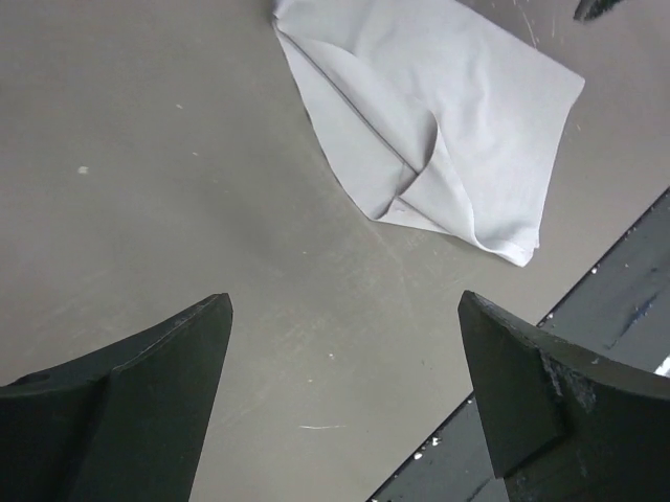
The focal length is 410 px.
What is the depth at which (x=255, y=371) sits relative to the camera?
26.2 cm

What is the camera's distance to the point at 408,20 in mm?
265

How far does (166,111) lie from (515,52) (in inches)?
9.46

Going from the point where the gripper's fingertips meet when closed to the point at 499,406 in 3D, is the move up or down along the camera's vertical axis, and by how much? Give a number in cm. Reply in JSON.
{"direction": "down", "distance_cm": 2.3}

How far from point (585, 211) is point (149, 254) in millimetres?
319

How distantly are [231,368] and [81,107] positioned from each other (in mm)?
173

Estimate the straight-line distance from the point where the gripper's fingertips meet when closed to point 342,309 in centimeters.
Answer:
12.6

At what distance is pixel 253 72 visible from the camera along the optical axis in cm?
24.4

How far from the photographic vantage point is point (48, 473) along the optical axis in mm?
63

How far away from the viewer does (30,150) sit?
217mm

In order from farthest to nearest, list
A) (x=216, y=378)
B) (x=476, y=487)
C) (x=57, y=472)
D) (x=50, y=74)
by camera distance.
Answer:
(x=476, y=487)
(x=50, y=74)
(x=216, y=378)
(x=57, y=472)

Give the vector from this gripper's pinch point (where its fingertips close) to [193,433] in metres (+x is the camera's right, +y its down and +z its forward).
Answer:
(-0.043, 0.032, -0.035)

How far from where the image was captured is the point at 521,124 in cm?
29.7

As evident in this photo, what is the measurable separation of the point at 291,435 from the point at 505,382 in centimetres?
20.4

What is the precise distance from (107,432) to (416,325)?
23.7 cm

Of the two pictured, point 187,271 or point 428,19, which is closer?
point 187,271

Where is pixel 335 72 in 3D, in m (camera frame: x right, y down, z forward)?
(-0.003, -0.112, 0.256)

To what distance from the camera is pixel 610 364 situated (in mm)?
84

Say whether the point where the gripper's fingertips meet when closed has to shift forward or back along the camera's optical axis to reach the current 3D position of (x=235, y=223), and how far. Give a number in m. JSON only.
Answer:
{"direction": "forward", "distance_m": 0.100}

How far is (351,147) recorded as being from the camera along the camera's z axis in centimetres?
26.4

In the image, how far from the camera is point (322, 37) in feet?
0.826

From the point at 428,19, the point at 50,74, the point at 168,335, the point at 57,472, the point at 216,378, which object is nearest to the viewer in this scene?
the point at 57,472

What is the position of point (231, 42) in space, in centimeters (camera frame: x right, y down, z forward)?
(-6.4, -12.3, 23.8)

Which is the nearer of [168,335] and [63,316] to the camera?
[168,335]

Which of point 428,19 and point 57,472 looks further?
point 428,19

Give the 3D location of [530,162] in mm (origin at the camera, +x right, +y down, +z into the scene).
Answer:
(141, -66, 303)

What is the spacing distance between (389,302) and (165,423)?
0.659 ft
